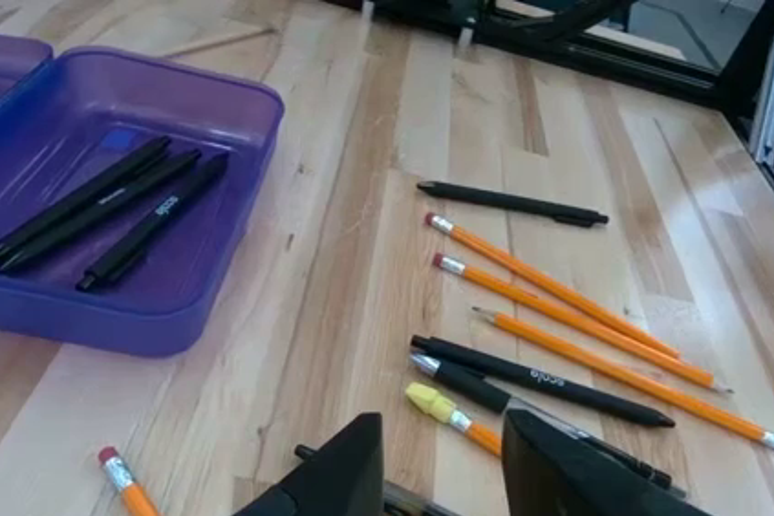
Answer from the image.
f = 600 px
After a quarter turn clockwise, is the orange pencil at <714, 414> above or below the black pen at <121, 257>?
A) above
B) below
B) below

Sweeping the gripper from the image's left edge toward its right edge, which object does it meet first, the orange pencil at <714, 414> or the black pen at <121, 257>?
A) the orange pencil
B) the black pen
B) the black pen

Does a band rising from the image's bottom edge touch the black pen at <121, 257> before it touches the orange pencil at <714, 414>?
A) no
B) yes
A) no

